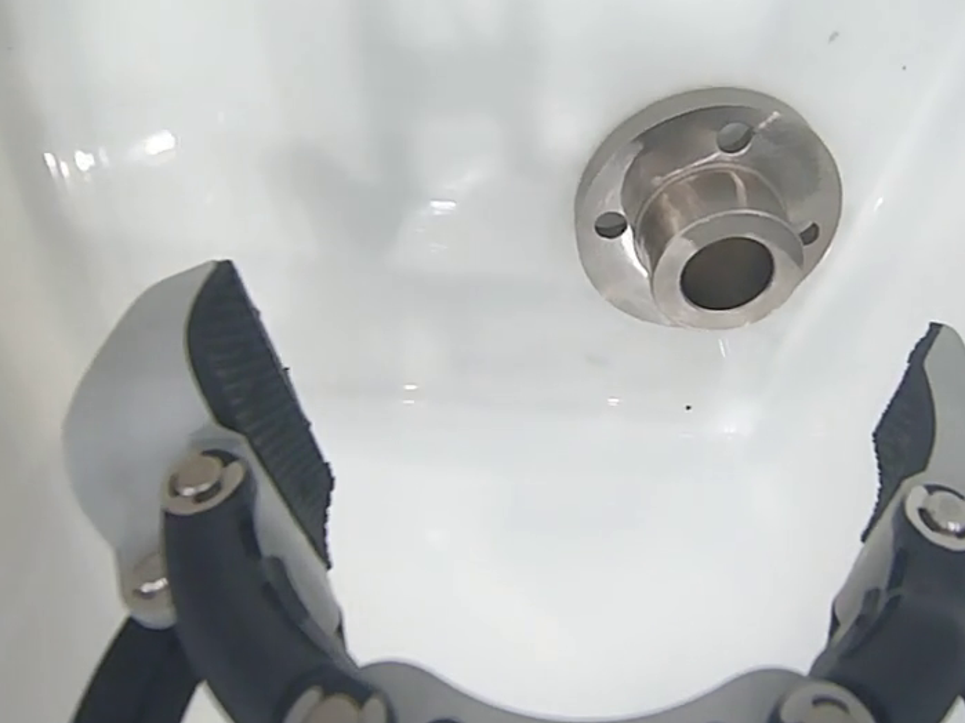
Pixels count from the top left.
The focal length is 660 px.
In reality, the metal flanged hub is 2.3 inches wide.
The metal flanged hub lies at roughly 4.8 inches from the camera.
